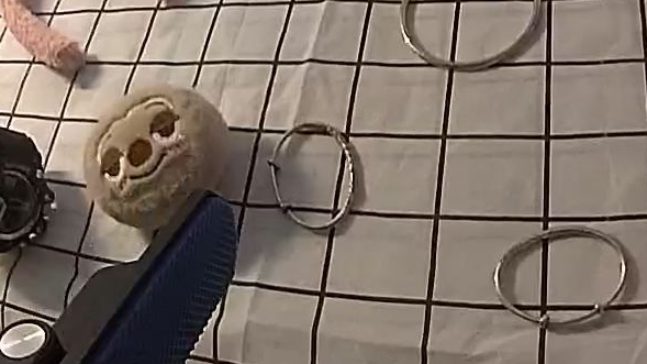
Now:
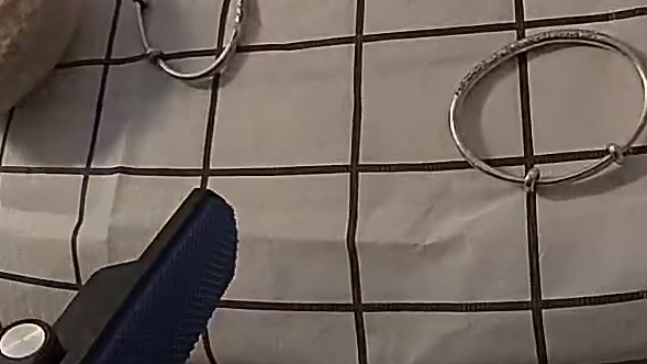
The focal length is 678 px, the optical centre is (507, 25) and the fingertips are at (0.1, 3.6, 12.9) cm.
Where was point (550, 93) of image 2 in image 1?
[560, 266]
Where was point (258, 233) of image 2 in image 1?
[358, 338]
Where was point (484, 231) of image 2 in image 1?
[510, 350]
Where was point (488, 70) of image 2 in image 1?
[522, 248]
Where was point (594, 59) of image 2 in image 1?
[592, 247]
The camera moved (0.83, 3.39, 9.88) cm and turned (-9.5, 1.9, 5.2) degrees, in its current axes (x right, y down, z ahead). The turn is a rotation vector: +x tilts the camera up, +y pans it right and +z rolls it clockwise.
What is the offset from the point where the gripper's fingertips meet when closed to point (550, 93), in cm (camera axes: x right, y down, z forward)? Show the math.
Same point in image 1: (560, 266)
Lens distortion: too large to triangulate
Estimated depth ~ 18.1 cm
Right of the camera = (x - centre x) * depth / focal length = (550 - 507) * 18.1 / 678 = 1.1 cm
Down from the camera = (y - centre y) * depth / focal length = (93 - 25) * 18.1 / 678 = 1.8 cm
Offset = (right, down, depth) - fingertips = (1.1, 1.8, 18.1) - (0.1, 3.6, 12.9) = (1.0, -1.8, 5.2) cm
Between the fingers? no
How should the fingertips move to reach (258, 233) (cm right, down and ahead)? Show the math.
Same point in image 1: (358, 338)
Lens distortion: large, but it has little effect on this depth
With the camera's turn undone = (358, 338) rotated by (9.5, -1.9, -5.2) degrees = (367, 224)
Parallax in x = 367 - 258 = 109 px
Pixels from centre = 367 - 507 = -140 px
Depth = (focal length * move right - pixels from centre * move ahead) / parallax = (678 * 0.83 - (-140) * 9.88) / 109 = (562.74 - (-1383.2)) / 109 = 1945.94 / 109 = 17.9 cm
Right of the camera ~ -7.1 cm
Down from the camera ~ 5.9 cm
Offset = (right, down, depth) - fingertips = (-7.1, 5.9, 17.9) - (0.1, 3.6, 12.9) = (-7.2, 2.3, 5.0) cm
Between the fingers? no
